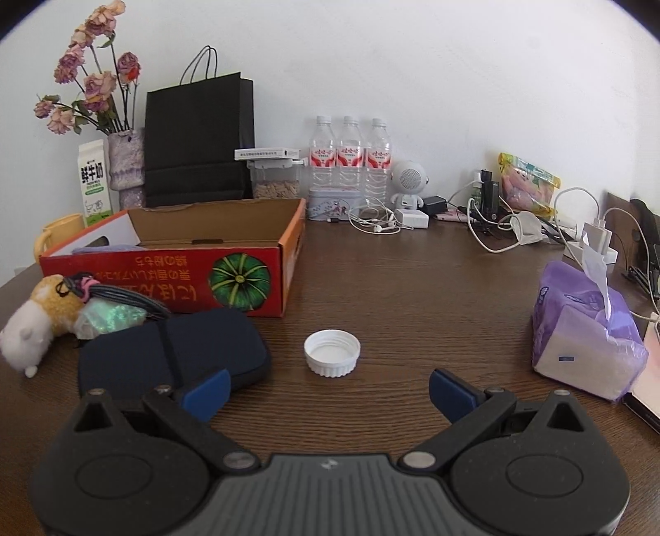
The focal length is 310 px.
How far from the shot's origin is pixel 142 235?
471mm

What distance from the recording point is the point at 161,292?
0.272 m

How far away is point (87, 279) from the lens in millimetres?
210

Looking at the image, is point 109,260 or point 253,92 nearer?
point 109,260

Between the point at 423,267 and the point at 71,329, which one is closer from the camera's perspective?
the point at 71,329

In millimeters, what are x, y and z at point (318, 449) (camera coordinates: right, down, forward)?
(-7, 89, 165)

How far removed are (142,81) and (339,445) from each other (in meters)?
0.932

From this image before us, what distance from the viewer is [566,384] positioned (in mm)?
200

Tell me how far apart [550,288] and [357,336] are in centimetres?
19.1

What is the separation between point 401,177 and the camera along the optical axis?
63.9cm

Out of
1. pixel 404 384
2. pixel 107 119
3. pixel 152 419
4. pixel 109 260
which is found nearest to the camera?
pixel 152 419

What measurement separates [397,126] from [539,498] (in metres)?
0.757

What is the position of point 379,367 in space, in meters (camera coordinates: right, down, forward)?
(0.037, 0.054, 0.232)

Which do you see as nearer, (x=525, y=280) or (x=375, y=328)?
(x=375, y=328)

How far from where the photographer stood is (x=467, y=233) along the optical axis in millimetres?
586

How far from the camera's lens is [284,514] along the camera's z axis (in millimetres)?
41

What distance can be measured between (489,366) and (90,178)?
2.749ft

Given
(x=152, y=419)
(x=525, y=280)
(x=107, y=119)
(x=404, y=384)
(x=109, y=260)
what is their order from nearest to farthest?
(x=152, y=419), (x=404, y=384), (x=109, y=260), (x=525, y=280), (x=107, y=119)

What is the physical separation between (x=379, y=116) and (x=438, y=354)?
611 mm

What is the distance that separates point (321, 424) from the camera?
0.183 m

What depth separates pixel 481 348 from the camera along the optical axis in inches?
9.94

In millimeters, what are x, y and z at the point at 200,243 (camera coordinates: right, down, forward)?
(-216, -90, 473)

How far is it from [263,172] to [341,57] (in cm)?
34.9
